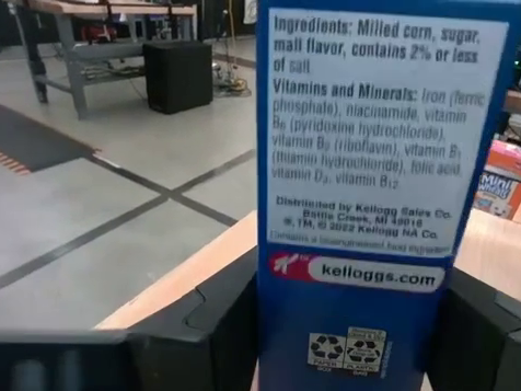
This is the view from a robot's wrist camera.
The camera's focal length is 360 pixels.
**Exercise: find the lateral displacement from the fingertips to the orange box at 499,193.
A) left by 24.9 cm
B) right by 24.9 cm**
B

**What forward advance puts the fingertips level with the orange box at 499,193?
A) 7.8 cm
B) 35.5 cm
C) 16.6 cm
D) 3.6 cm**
B

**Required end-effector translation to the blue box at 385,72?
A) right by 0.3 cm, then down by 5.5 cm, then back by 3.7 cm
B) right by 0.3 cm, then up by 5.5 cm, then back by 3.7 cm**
B

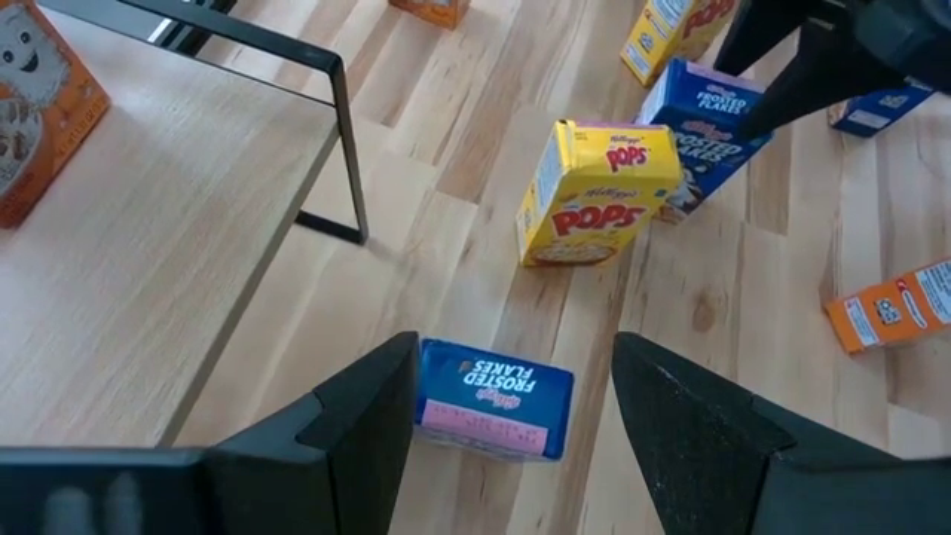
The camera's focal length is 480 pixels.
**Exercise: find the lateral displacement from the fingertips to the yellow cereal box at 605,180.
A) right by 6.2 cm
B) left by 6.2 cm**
A

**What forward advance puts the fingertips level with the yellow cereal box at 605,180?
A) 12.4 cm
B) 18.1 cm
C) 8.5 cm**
B

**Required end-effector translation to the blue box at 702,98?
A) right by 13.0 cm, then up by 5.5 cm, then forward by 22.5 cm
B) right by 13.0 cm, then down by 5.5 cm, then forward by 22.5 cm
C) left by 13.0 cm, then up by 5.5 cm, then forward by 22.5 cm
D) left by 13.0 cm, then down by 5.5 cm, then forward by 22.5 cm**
A

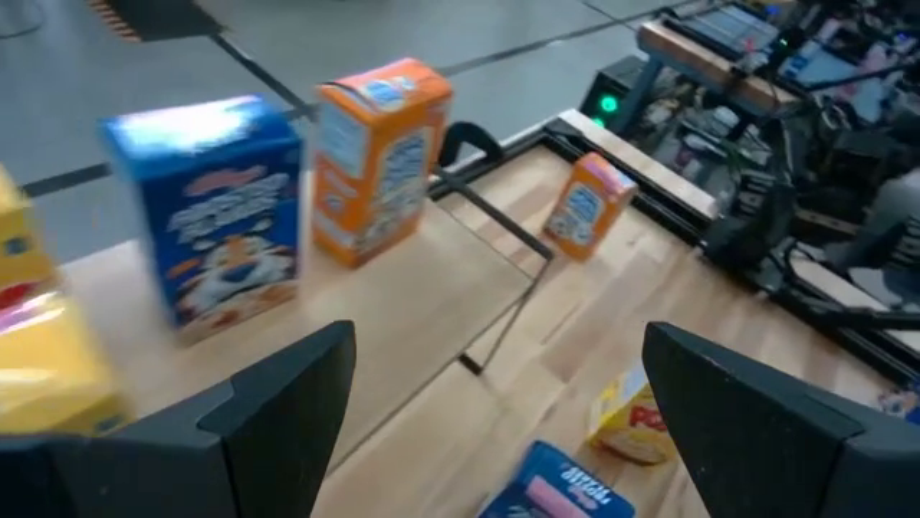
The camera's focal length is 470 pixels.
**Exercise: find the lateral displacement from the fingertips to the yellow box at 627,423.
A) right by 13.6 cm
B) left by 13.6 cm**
A

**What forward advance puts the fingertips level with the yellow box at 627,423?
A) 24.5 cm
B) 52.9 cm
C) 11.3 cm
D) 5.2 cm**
A

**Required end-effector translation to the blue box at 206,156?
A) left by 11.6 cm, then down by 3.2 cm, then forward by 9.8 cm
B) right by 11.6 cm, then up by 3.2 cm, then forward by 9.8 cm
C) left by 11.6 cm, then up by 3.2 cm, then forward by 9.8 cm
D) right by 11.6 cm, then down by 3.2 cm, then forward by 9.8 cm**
C

